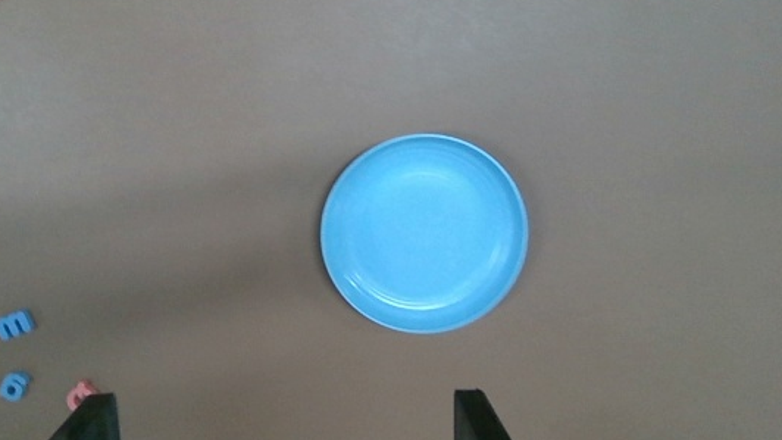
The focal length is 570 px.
- the blue plate at x=427, y=233 forward separation from the jaw tips along the tool axis (cm): 40.3
- the blue plate at x=427, y=233 horizontal offset from tool tip (cm; count left as positive): -11.6
